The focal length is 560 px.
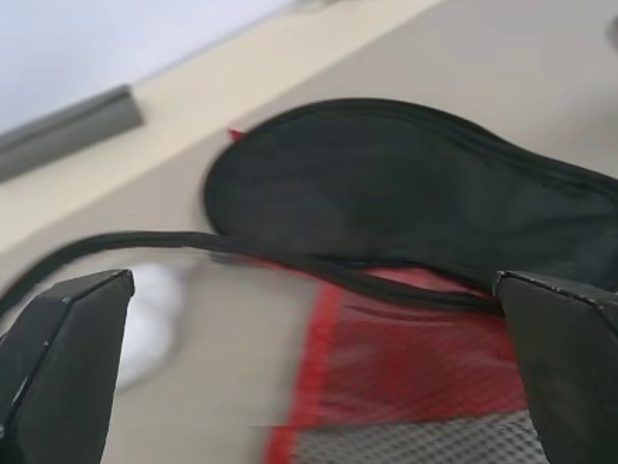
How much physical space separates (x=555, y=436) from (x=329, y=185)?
27.3cm

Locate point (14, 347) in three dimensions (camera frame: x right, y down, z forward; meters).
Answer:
(-0.036, 0.014, 0.066)

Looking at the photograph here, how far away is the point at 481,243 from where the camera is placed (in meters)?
0.280

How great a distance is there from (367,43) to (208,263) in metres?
0.326

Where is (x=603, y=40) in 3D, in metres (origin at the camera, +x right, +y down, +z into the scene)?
(0.221, -0.145, 0.434)

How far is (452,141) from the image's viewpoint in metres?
0.360

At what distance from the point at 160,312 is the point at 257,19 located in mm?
507

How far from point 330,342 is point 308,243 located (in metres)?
0.071

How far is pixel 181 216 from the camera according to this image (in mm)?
368

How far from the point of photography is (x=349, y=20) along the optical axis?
611mm

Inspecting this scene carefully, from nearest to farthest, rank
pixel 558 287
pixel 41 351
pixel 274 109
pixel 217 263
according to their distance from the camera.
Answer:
pixel 41 351 → pixel 558 287 → pixel 217 263 → pixel 274 109

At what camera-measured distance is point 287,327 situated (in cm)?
26.9

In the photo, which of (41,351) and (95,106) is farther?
(95,106)

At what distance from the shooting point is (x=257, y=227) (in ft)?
1.064

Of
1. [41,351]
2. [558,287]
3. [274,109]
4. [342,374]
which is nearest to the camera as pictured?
[41,351]

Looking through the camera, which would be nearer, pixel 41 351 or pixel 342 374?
pixel 41 351

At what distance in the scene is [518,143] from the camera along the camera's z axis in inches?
13.83

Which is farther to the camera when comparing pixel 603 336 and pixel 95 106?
pixel 95 106

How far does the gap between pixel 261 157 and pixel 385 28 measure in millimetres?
248

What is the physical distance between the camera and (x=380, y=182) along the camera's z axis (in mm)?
343

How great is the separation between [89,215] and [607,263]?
333 mm

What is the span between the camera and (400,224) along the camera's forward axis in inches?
12.07

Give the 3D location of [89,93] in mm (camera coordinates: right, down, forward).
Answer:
(-244, -154, 605)
